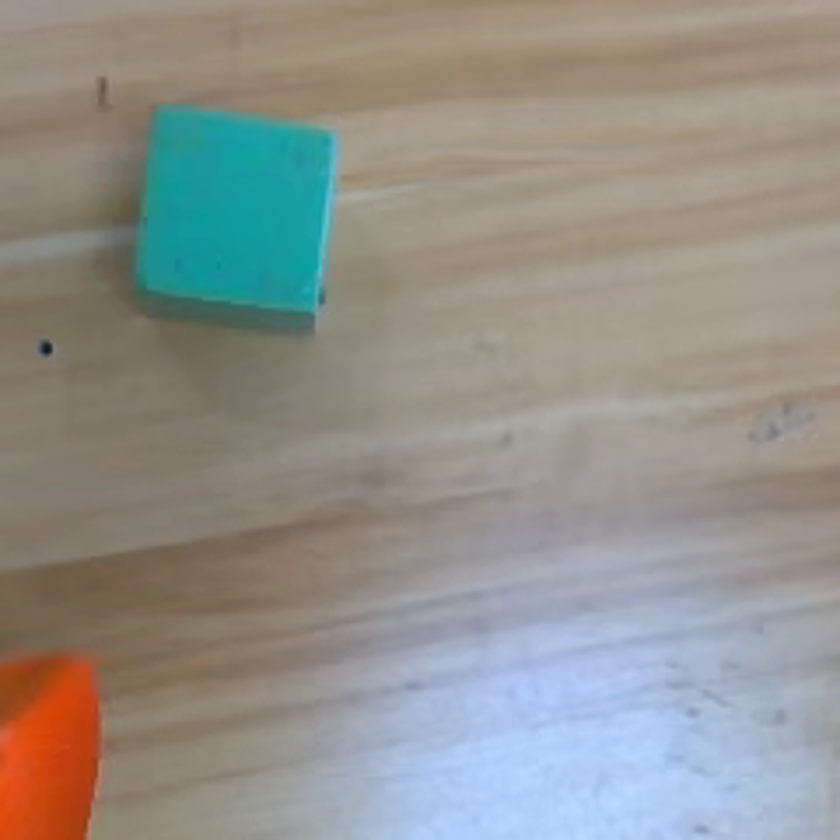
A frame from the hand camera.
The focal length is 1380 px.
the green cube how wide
It's about 4.2 cm across.
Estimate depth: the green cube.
Around 29.7 cm.
